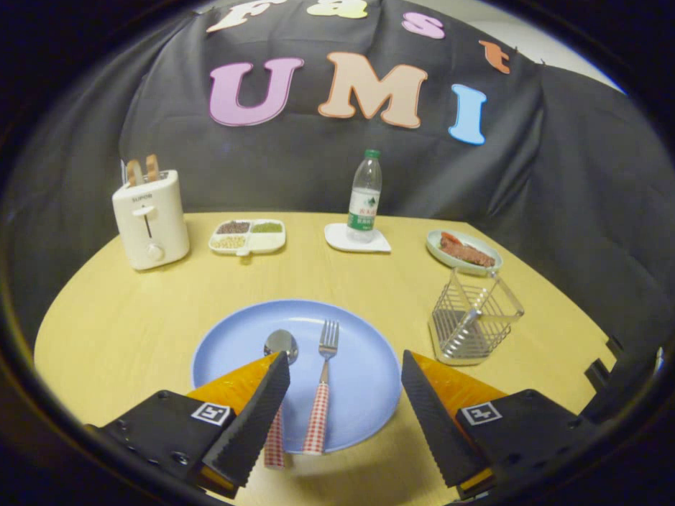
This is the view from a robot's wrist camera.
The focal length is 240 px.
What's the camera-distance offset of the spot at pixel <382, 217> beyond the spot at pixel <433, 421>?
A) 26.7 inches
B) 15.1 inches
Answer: A
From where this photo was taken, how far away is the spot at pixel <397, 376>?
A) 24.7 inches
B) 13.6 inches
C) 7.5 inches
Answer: C
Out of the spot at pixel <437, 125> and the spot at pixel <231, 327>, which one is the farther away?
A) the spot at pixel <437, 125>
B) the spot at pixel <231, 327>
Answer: A
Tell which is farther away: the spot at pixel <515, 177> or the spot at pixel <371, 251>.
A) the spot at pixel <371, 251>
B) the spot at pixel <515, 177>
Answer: B
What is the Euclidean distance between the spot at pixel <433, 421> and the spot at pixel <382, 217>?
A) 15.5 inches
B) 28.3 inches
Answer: B
